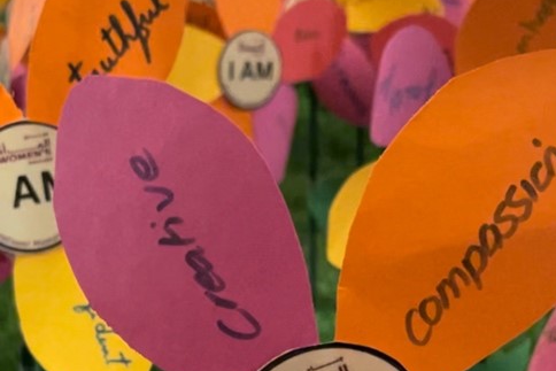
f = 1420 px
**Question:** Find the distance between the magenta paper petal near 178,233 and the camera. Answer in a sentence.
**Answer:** The distance between the lens and the magenta paper petal near 178,233 is 15.4 inches.

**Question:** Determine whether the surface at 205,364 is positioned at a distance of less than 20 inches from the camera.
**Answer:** yes

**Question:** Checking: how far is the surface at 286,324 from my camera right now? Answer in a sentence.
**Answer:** From the lens, the surface at 286,324 is about 15.9 inches away.

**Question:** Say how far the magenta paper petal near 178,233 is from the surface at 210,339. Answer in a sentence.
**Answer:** The surface at 210,339 lies at a distance from the magenta paper petal near 178,233 of about 1.2 inches.

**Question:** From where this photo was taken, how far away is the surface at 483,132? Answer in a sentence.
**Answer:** The camera is separated from the surface at 483,132 by 15.3 inches.

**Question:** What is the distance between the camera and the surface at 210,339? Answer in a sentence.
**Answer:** The camera depth at the surface at 210,339 is 15.8 inches.

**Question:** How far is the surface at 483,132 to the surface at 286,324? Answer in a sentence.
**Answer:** The 3D distance between the surface at 483,132 and the surface at 286,324 comes to 3.0 inches.

